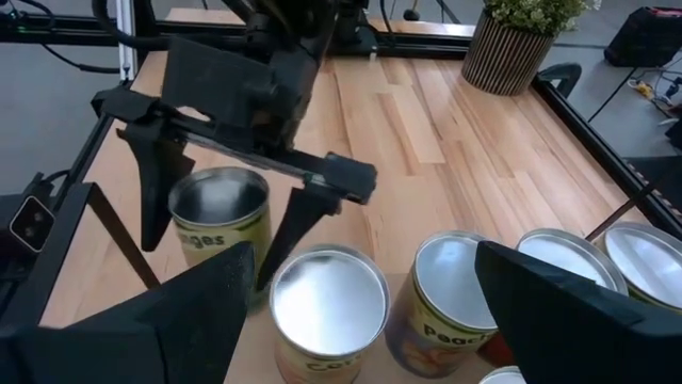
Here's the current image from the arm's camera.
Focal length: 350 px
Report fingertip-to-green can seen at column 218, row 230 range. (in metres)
0.140 m

